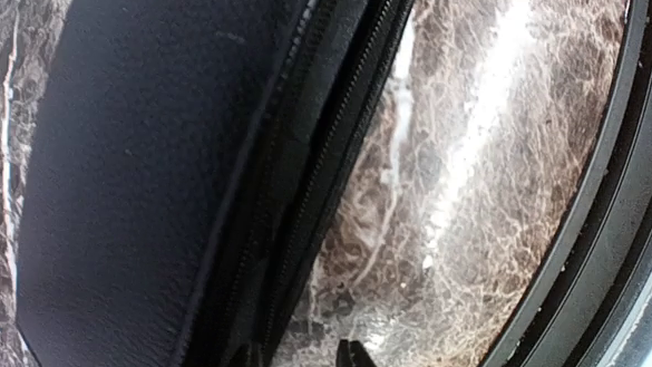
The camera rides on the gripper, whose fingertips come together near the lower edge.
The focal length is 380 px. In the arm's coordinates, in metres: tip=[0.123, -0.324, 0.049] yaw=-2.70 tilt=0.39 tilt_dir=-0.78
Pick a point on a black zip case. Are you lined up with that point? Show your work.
Black zip case: pixel (237, 17)
Where the gripper would land: (314, 303)
Offset right in the picture ≈ -0.012 m
Offset up in the picture ≈ 0.085 m
Picture right, in the arm's axes = (cos(yaw), sin(yaw)) = (cos(-2.70), sin(-2.70)) = (-0.904, -0.427)
Picture up, in the arm's axes = (-sin(yaw), cos(yaw)) = (0.427, -0.904)
Move = offset right × picture right + offset up × picture up = -0.012 × (-0.904, -0.427) + 0.085 × (0.427, -0.904) = (0.047, -0.072) m
Goal = tip + move = (0.123, -0.324) + (0.047, -0.072) = (0.170, -0.396) m
Length of the move = √(0.047² + (-0.072)²) = 0.086 m
Lined up (within 0.02 m)? 0.086 ≥ 0.02, so no
